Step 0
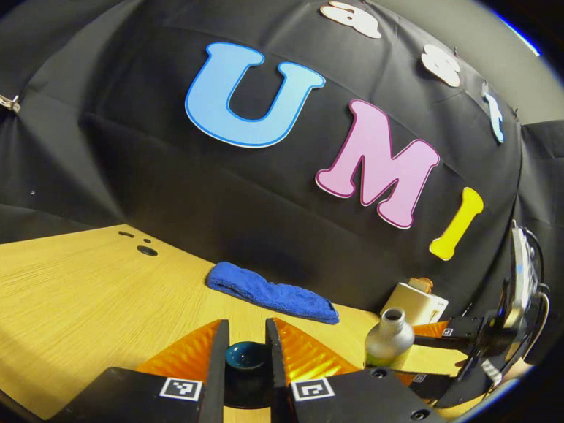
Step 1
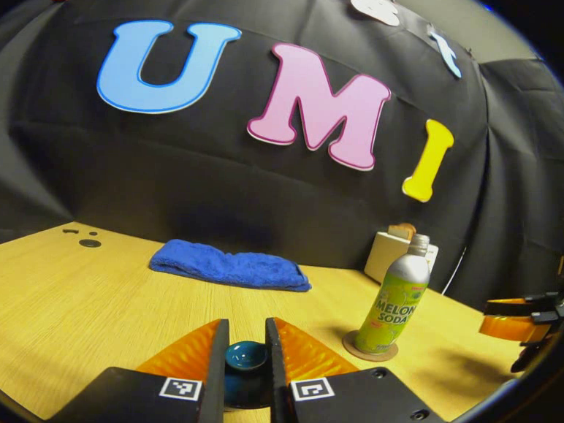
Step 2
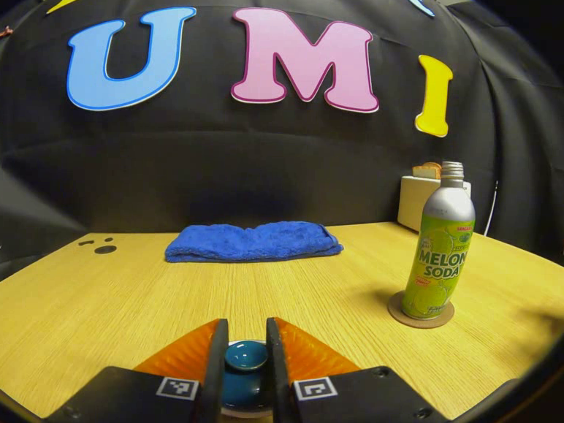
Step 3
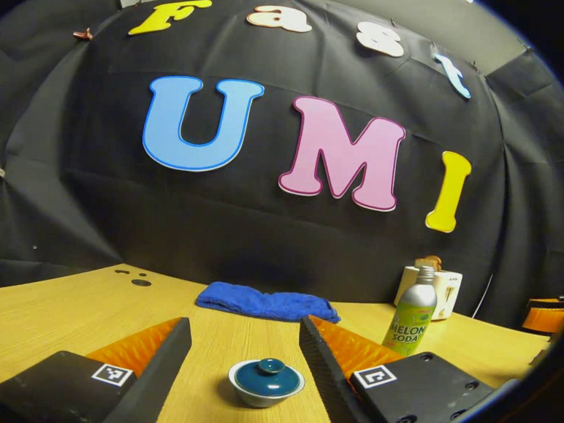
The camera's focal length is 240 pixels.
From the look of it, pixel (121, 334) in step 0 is 0.194 m from the camera.
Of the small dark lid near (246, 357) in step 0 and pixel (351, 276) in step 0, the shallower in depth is the small dark lid near (246, 357) in step 0.
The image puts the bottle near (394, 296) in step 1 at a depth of 0.250 m.
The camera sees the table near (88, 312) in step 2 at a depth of 0.196 m.
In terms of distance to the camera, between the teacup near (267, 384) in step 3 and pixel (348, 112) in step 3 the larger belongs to pixel (348, 112) in step 3.
